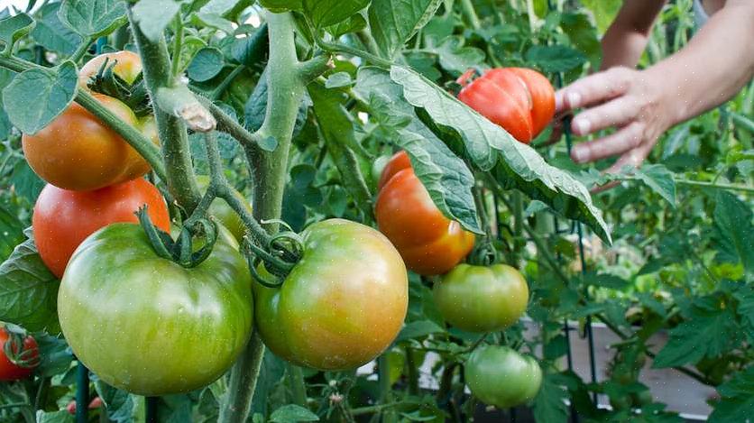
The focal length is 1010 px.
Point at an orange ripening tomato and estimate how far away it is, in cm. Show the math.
Location: (89, 216)
Edges: (35, 234), (160, 195)
Apparent size = sqrt((160 - 35)^2 + (234 - 195)^2) = 131 px
True size ≈ 7.0 cm
Depth = focal length * true size / apparent size = 1010 * 7.0 / 131 = 54.0 cm
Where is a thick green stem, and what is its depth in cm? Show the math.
Location: (168, 122)
Edges: (130, 10), (189, 212)
Apparent size = sqrt((189 - 130)^2 + (212 - 10)^2) = 210 px
True size ≈ 10.3 cm
Depth = focal length * true size / apparent size = 1010 * 10.3 / 210 = 49.5 cm
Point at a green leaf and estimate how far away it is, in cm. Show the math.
Location: (501, 152)
Edges: (390, 71), (609, 234)
Apparent size = sqrt((609 - 390)^2 + (234 - 71)^2) = 273 px
True size ≈ 13.5 cm
Depth = focal length * true size / apparent size = 1010 * 13.5 / 273 = 49.9 cm
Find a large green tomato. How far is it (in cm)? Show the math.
Location: (155, 312)
Edges: (58, 294), (251, 330)
Apparent size = sqrt((251 - 58)^2 + (330 - 294)^2) = 196 px
True size ≈ 9.3 cm
Depth = focal length * true size / apparent size = 1010 * 9.3 / 196 = 47.9 cm
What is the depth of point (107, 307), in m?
0.47
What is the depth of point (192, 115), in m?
0.45
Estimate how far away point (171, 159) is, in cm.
50.6
